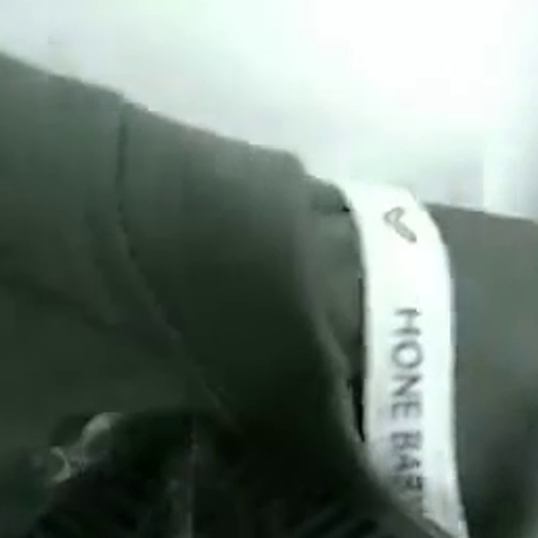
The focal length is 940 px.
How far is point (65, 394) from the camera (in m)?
0.12
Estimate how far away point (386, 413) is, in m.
0.11
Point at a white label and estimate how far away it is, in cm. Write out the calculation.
Position in the image: (400, 363)
Edge pixels: (365, 368), (454, 359)
Span in the image = sqrt((454 - 365)^2 + (368 - 359)^2) = 89 px
Physical span ≈ 1.1 cm
Depth = focal length * physical span / span in the image = 940 * 1.1 / 89 = 11.6 cm
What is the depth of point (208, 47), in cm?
11.7
